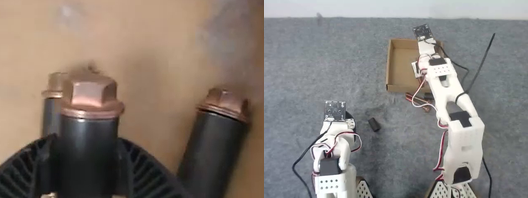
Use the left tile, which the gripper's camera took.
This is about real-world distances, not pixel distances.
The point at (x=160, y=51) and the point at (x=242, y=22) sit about 4.2 centimetres from each other.
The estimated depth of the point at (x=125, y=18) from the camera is 17.4 centimetres.
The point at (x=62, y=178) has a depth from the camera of 11.5 centimetres.
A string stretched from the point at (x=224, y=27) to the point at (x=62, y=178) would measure 10.8 centimetres.
